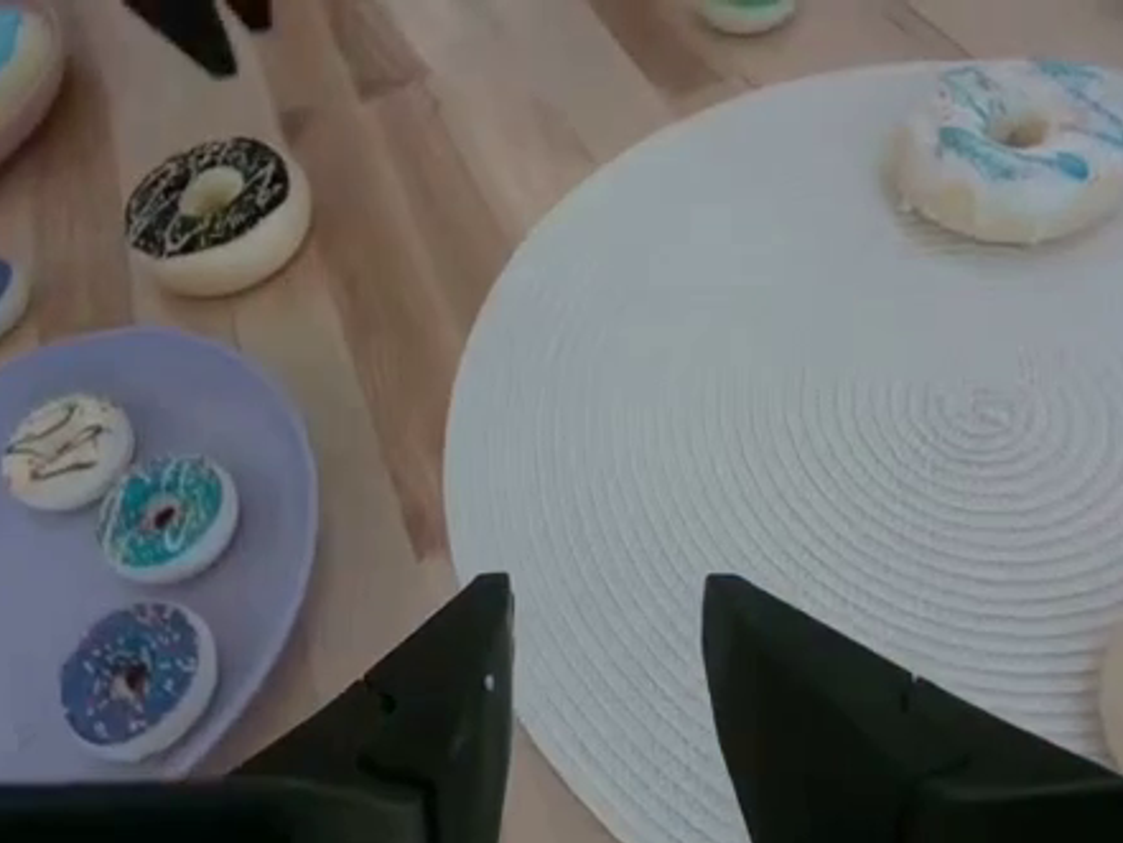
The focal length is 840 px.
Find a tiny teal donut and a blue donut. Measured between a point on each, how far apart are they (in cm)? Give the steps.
Tiny teal donut: at (166, 518), depth ≈ 28.8 cm
Blue donut: at (138, 663), depth ≈ 26.1 cm
Gap in the image plane ≈ 4.4 cm
Depth gap = 28.8 - 26.1 = 2.7 cm
Total distance = sqrt(gap in the image plane^2 + depth gap^2) = sqrt(4.4^2 + 2.7^2) = 5.2 cm
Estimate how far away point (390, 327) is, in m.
0.342
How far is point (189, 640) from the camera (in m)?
0.263
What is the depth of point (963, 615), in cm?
24.6
